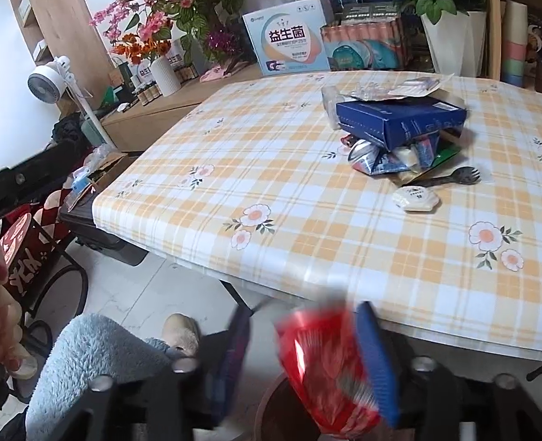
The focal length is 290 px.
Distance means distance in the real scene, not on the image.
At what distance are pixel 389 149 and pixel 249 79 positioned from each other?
0.79 meters

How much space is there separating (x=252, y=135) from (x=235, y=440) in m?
0.71

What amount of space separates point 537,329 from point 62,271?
6.304ft

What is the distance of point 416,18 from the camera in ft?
2.00

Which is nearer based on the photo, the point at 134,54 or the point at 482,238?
the point at 482,238

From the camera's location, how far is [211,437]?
0.59 metres

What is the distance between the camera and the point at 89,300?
1126 mm

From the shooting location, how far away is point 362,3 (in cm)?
67.0

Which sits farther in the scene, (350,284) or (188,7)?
(188,7)

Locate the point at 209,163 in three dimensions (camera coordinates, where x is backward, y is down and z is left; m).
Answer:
(-0.494, -0.100, 0.110)

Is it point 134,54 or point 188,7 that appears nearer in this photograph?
point 188,7

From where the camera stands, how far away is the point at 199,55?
3.926 ft

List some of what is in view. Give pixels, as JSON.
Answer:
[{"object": "crushed red can", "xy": [330, 372]}]

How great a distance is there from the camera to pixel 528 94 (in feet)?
1.27

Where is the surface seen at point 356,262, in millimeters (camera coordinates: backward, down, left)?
(-265, 40, -82)

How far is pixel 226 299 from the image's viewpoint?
0.89m

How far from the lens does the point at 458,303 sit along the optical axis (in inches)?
7.98

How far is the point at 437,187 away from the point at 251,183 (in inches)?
9.81
